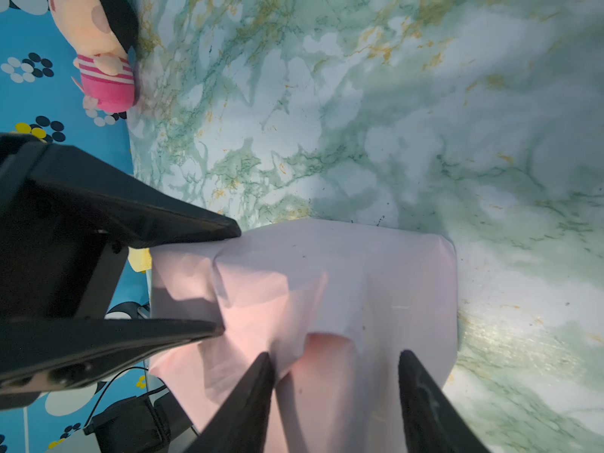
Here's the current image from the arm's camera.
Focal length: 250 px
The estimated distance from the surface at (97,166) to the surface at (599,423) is 284 mm.
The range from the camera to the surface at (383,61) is 180 mm.
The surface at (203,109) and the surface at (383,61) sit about 253 mm from each other.
